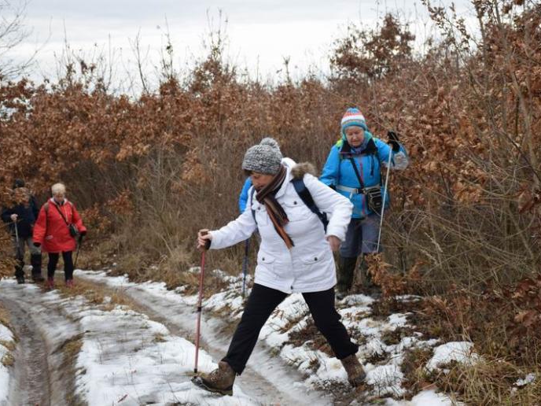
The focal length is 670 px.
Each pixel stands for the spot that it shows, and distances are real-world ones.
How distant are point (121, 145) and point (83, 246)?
280cm

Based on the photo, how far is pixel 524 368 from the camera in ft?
15.5

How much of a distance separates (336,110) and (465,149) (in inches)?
285

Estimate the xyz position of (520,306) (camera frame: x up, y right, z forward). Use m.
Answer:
(-0.65, 1.57, 4.18)

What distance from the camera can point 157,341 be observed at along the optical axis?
7535mm

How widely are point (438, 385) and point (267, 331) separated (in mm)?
3008

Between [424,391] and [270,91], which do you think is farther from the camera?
[270,91]

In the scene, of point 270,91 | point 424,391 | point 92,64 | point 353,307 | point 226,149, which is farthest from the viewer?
point 92,64

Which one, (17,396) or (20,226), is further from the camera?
(20,226)

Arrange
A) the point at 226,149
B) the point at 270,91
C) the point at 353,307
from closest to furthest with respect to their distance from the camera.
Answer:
the point at 353,307 → the point at 226,149 → the point at 270,91

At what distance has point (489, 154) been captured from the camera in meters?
5.15

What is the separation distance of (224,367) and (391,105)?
375 centimetres

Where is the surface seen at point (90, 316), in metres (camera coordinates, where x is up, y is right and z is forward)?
(-1.53, -2.42, 9.08)

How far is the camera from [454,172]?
510 centimetres

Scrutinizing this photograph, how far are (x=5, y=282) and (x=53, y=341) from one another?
227 inches

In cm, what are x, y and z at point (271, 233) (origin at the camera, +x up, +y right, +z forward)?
(-24, 1, 525)

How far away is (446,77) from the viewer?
20.9ft

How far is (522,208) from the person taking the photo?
3749 mm

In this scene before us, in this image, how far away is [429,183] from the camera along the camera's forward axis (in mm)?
6555

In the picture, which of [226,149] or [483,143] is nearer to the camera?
[483,143]

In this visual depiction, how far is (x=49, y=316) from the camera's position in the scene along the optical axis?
9.78m

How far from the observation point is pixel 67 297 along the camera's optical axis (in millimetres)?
10966

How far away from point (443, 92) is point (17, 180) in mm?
9433
